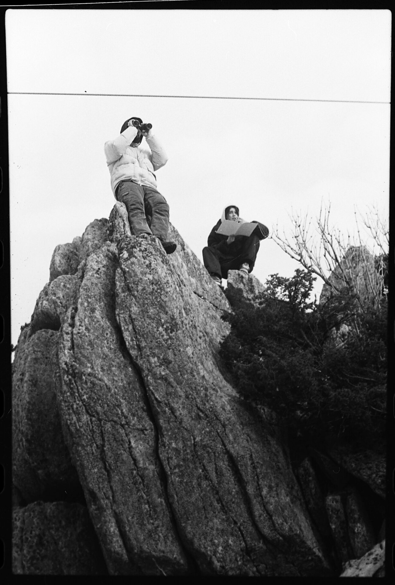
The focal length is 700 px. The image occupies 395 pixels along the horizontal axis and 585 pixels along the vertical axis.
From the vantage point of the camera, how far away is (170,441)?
38.5 feet

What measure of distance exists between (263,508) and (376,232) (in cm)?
595

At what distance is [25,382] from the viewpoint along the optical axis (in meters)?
12.7

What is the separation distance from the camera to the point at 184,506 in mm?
11438

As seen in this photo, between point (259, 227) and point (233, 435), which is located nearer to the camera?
point (233, 435)

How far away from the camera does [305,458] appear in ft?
41.3

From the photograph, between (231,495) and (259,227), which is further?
(259,227)

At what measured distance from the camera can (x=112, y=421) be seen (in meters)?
11.7

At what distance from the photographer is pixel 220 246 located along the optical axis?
16125mm

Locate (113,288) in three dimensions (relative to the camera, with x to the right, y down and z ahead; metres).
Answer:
(-1.57, -0.07, 12.91)

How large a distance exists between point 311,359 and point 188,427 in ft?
8.44

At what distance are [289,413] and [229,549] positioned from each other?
2.54 metres

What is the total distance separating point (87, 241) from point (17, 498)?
5.58 metres

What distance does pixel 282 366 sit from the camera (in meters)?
12.4

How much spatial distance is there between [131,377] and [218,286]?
4.41 meters

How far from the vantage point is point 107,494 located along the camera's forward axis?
11.4m

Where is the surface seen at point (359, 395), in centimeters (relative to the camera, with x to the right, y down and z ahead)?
(277, 175, 1191)

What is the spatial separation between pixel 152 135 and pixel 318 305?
4761 mm

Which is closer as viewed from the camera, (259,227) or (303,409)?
(303,409)

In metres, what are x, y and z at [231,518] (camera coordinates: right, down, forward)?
(0.56, 3.74, 11.49)

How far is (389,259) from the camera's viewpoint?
37.6 feet
